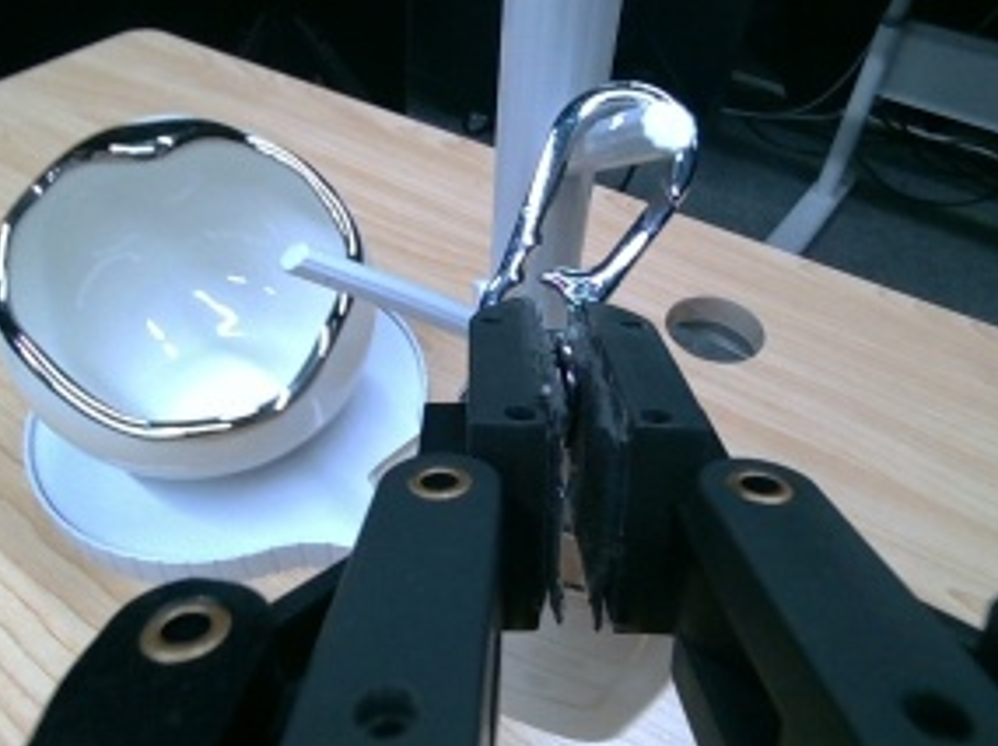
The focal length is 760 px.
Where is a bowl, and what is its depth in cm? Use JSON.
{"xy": [180, 355], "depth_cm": 31.9}
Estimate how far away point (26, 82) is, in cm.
57.2
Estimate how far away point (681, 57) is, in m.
1.67
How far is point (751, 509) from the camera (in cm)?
6.8
